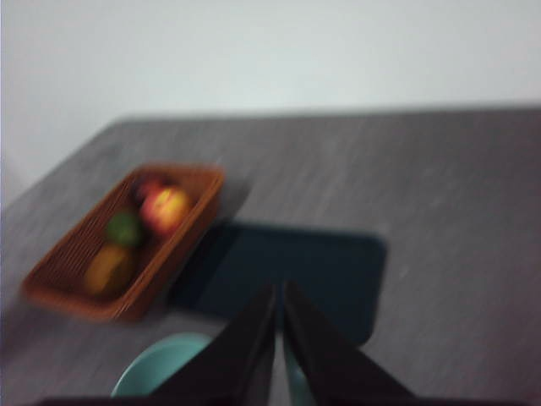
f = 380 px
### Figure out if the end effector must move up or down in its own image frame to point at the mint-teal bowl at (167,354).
Down in the wrist-cam view.

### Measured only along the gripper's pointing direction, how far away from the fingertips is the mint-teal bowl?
211 mm.

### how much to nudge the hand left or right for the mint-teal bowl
114 mm left to line up with the mint-teal bowl.

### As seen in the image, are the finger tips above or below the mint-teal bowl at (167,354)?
In the image, the finger tips are above the mint-teal bowl at (167,354).

